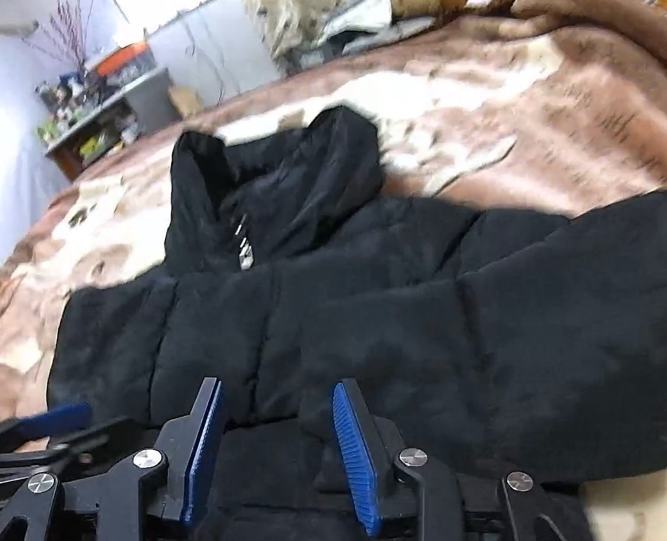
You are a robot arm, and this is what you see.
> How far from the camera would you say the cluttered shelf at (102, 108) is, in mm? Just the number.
1410
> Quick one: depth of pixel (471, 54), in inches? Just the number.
27.6
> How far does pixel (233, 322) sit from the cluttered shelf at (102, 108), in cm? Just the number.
176.0
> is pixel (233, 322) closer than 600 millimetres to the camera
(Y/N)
Y.
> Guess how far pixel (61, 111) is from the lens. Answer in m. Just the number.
1.545
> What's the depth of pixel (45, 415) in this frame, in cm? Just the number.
18.0
